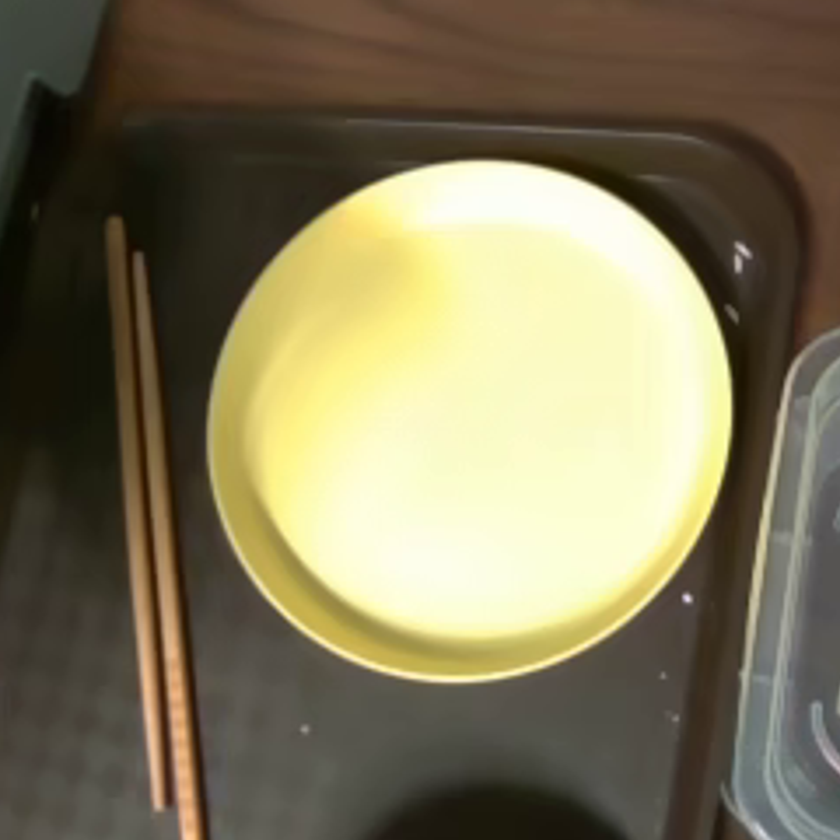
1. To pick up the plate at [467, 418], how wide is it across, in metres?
0.187 m
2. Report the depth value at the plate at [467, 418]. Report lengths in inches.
16.3 in
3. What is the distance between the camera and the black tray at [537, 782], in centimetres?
37.6 cm
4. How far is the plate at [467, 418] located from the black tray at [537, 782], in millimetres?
128 mm
